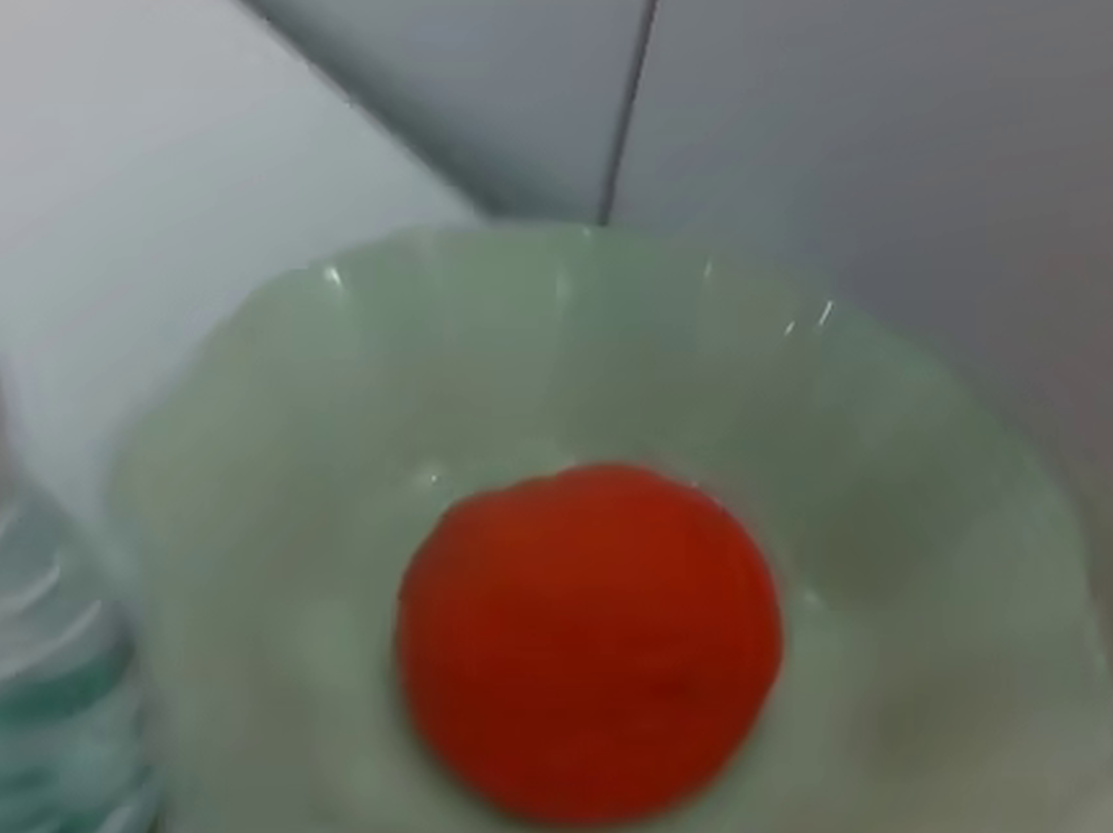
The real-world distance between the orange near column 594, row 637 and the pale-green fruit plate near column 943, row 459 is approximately 11.6 centimeters.
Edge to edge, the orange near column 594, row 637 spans 8.0 centimeters.
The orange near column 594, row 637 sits 31.7 centimeters from the camera.
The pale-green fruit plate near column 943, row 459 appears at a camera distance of 38.0 centimeters.
